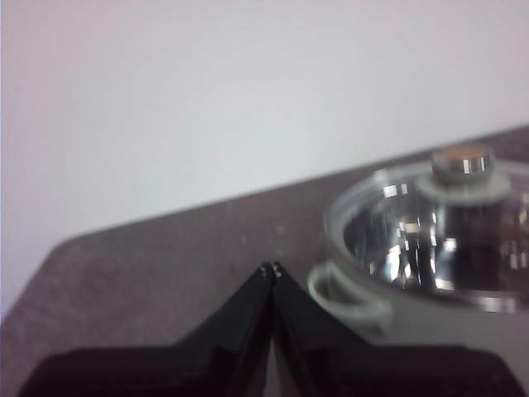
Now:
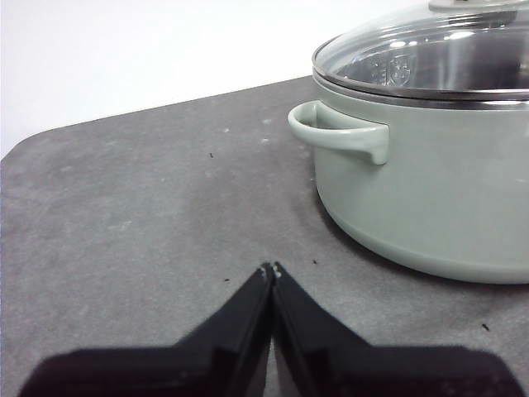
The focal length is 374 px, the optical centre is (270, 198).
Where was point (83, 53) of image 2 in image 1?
[115, 169]
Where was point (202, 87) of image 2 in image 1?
[219, 190]
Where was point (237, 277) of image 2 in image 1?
out of view
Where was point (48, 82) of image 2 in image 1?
[82, 195]
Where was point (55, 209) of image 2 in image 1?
[94, 331]
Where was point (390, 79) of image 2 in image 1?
[389, 220]
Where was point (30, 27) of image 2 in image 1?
[69, 151]
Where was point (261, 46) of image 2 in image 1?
[271, 154]
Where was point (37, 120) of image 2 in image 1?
[70, 228]
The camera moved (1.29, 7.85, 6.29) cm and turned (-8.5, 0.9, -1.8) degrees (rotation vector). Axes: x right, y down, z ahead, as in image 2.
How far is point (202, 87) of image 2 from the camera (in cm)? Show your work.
Same point in image 1: (219, 190)
Lens distortion: small
With the camera's turn undone = (219, 190) rotated by (8.5, -0.9, 1.8) degrees = (213, 132)
Shift in y = 132 - 87 = 45 px
Pixels from centre = 132 - 198 = -66 px
Depth = (focal length * move down - pixels from centre * move ahead) / shift = (374 * 7.85 - (-66) * 6.29) / 45 = (2935.9 - (-415.14)) / 45 = 3351.04 / 45 = 74.5 cm
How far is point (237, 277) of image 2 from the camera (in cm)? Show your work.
Same point in image 1: out of view, so can't triangulate
Depth by eye ~ 30.8 cm
